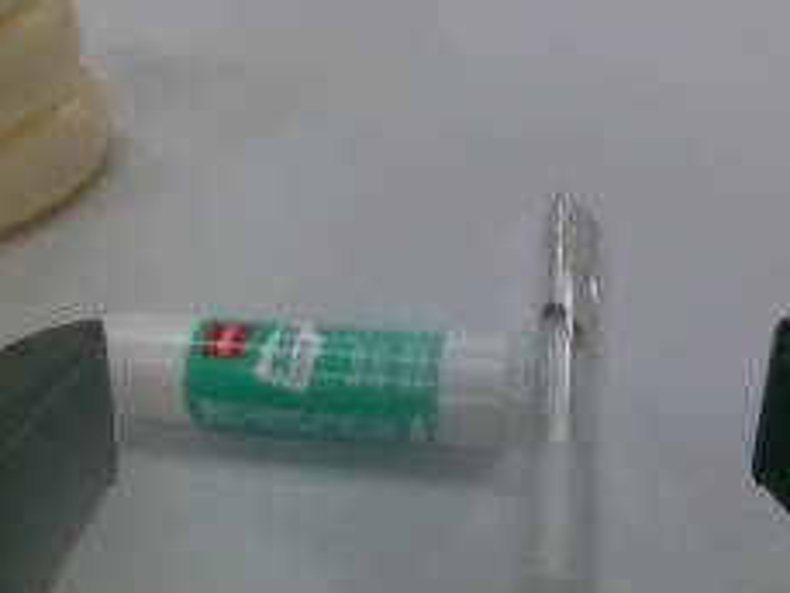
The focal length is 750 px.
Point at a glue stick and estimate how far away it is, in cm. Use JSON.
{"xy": [312, 384], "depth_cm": 16.2}
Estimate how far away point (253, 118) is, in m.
0.292
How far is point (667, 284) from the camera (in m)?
0.201
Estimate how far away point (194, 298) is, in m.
0.217
